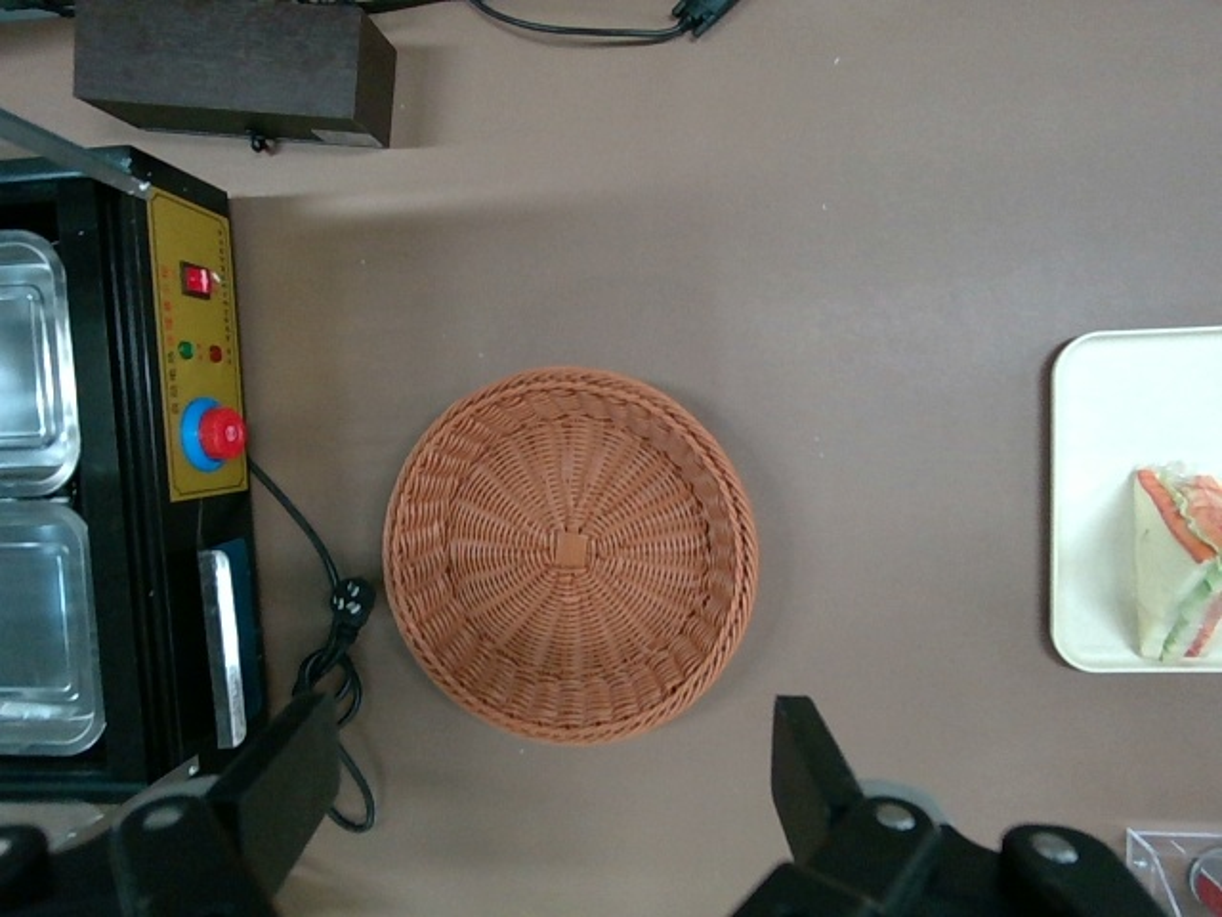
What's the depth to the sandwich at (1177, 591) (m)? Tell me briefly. The sandwich at (1177, 591) appears at a camera distance of 0.515 m.
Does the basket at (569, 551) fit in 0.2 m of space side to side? No.
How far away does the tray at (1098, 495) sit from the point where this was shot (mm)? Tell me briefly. The range from the camera to the tray at (1098, 495) is 576 mm.
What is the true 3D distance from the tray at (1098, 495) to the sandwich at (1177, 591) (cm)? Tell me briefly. Going straight from the tray at (1098, 495) to the sandwich at (1177, 591) covers 9.0 cm.
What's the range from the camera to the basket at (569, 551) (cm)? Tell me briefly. In this image, the depth of the basket at (569, 551) is roughly 60.7 cm.
